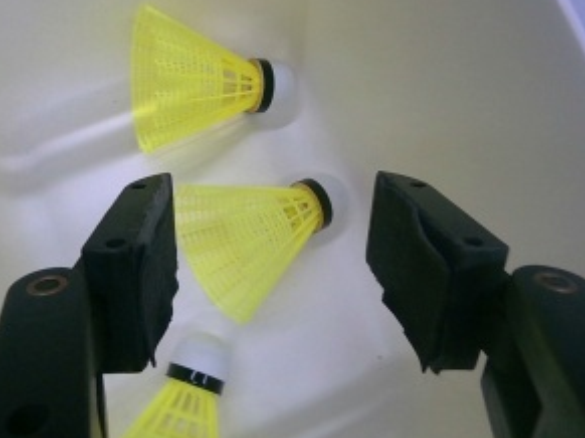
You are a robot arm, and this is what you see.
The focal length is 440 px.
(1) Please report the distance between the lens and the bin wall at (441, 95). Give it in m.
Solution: That's 0.144 meters.
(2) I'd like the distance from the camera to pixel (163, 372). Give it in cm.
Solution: I'd estimate 20.4 centimeters.
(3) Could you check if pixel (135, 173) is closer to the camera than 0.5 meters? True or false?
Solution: True
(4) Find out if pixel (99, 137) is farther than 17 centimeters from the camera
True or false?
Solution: True
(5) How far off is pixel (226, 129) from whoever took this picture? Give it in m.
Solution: 0.232 meters, roughly.
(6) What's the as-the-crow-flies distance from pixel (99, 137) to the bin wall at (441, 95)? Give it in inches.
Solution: roughly 6.5 inches
